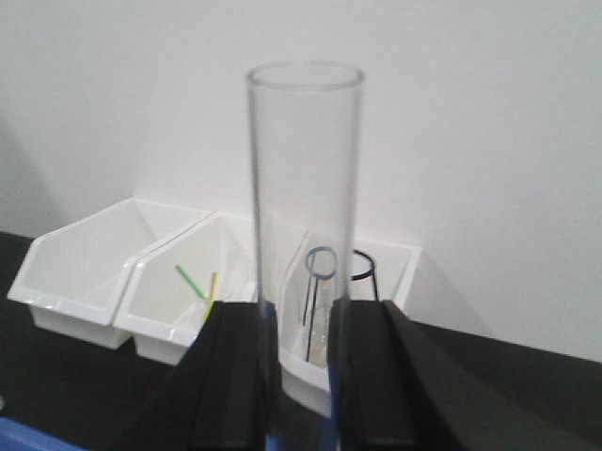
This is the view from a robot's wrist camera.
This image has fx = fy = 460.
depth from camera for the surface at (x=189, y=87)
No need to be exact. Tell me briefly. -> In camera coordinates, the surface at (x=189, y=87) has a depth of 668 mm.
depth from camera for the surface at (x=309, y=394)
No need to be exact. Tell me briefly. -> In camera coordinates, the surface at (x=309, y=394) has a depth of 101 mm.
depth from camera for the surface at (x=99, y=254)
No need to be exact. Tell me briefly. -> In camera coordinates, the surface at (x=99, y=254) has a depth of 696 mm.
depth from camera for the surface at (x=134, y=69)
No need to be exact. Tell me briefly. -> In camera coordinates, the surface at (x=134, y=69) has a depth of 690 mm.
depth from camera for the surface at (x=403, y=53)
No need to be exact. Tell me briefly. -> In camera coordinates, the surface at (x=403, y=53) has a depth of 558 mm.
